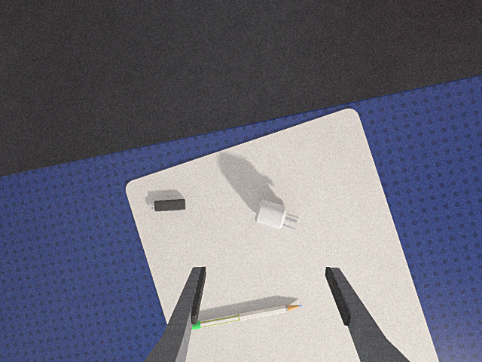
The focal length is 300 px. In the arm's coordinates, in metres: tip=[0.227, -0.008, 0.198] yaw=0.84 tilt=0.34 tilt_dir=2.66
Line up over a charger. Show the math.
Charger: pixel (273, 215)
Spot straight below the gripper: (268, 222)
Offset right in the picture ≈ 0.005 m
Offset up in the picture ≈ 0.007 m
Picture right, in the arm's axes = (cos(yaw), sin(yaw)) = (cos(0.84), sin(0.84)) = (0.667, 0.745)
Picture up, in the arm's axes = (-sin(yaw), cos(yaw)) = (-0.745, 0.667)
Move = offset right · picture right + offset up · picture up = 0.005 · (0.667, 0.745) + 0.007 · (-0.745, 0.667) = (-0.002, 0.008) m
Goal = tip + move = (0.227, -0.008) + (-0.002, 0.008) = (0.225, 0.000) m
Distance to move = √((-0.002)² + 0.008²) = 0.008 m
Already lined up (within 0.02 m)? 0.008 < 0.02, so yes
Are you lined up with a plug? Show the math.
Plug: pixel (168, 205)
Spot straight below the gripper: (268, 222)
Offset right in the picture ≈ -0.122 m
Offset up in the picture ≈ 0.014 m
Picture right, in the arm's axes = (cos(yaw), sin(yaw)) = (cos(0.84), sin(0.84)) = (0.667, 0.745)
Picture up, in the arm's axes = (-sin(yaw), cos(yaw)) = (-0.745, 0.667)
Move = offset right · picture right + offset up · picture up = -0.122 · (0.667, 0.745) + 0.014 · (-0.745, 0.667) = (-0.092, -0.082) m
Goal = tip + move = (0.227, -0.008) + (-0.092, -0.082) = (0.135, -0.090) m
Distance to move = √((-0.092)² + (-0.082)²) = 0.123 m
Lined up (within 0.02 m)? 0.123 ≥ 0.02, so no
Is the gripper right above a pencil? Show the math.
Pencil: pixel (245, 316)
Spot straight below the gripper: (268, 222)
Offset right in the picture ≈ -0.028 m
Offset up in the picture ≈ -0.117 m
Picture right, in the arm's axes = (cos(yaw), sin(yaw)) = (cos(0.84), sin(0.84)) = (0.667, 0.745)
Picture up, in the arm's axes = (-sin(yaw), cos(yaw)) = (-0.745, 0.667)
Move = offset right · picture right + offset up · picture up = -0.028 · (0.667, 0.745) + (-0.117) · (-0.745, 0.667) = (0.068, -0.099) m
Goal = tip + move = (0.227, -0.008) + (0.068, -0.099) = (0.295, -0.107) m
Distance to move = √(0.068² + (-0.099)²) = 0.120 m
Lined up (within 0.02 m)? 0.120 ≥ 0.02, so no
